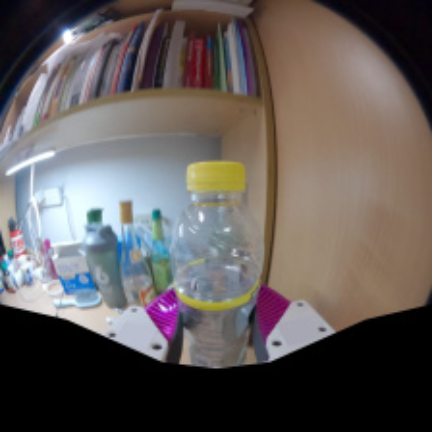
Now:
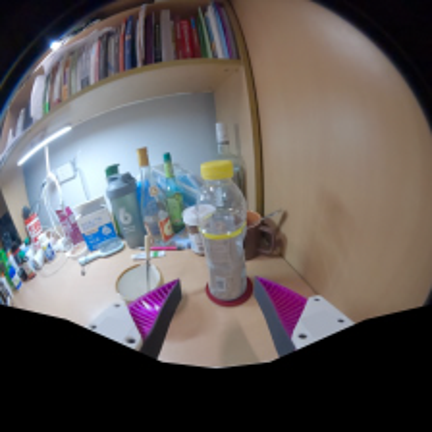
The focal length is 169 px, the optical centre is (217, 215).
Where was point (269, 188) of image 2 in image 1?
[278, 271]
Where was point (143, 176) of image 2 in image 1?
[125, 234]
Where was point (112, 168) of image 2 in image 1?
[95, 213]
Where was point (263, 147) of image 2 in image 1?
[277, 220]
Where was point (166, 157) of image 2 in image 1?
[156, 214]
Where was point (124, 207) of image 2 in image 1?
[101, 265]
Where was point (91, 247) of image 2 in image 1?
[67, 291]
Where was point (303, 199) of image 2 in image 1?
[323, 297]
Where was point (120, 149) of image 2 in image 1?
[110, 187]
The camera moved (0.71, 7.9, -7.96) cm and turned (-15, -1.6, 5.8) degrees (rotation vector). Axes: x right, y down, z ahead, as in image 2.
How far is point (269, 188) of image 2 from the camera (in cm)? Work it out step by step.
Same point in image 1: (278, 271)
Lens distortion: too large to triangulate
Depth by eye ≈ 38.1 cm
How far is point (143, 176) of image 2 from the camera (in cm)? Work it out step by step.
Same point in image 1: (125, 234)
Lens distortion: too large to triangulate
Depth by eye ≈ 40.8 cm
